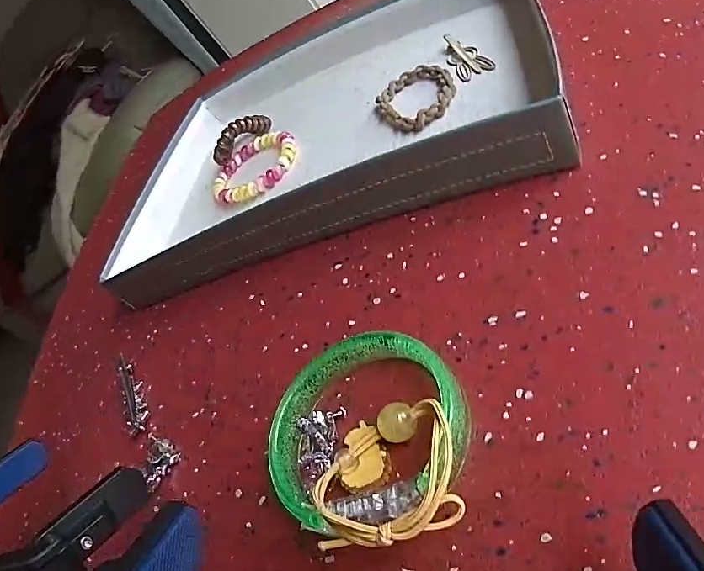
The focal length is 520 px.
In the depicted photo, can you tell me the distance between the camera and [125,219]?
0.480m

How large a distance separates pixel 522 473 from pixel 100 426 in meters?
0.260

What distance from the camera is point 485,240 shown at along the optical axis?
0.663 feet

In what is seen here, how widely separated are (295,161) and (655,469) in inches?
10.47

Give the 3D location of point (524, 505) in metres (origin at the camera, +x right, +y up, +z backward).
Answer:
(0.049, -0.063, -0.134)

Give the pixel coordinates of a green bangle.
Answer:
[366, 429]

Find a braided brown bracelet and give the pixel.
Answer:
(416, 98)

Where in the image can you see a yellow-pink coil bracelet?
[254,169]

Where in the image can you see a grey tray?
(345,198)

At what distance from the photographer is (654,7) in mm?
241

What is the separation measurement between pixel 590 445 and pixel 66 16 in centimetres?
182.8

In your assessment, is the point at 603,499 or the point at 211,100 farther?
the point at 211,100

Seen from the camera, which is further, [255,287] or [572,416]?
[255,287]

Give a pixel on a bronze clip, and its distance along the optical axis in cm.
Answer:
[469,60], 28.4 cm

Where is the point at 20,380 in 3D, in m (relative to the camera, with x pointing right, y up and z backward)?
(-1.470, -0.352, -1.912)

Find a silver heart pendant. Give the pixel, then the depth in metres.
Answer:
(163, 458), 0.229 metres

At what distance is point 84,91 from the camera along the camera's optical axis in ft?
3.859

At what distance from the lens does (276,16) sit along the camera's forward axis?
109.4cm

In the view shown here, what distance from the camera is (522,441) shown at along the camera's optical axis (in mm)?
146

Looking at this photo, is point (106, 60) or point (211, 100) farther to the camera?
point (106, 60)

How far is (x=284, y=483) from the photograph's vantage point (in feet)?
0.552

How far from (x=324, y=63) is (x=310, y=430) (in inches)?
12.43

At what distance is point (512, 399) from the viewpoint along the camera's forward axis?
15.6 centimetres
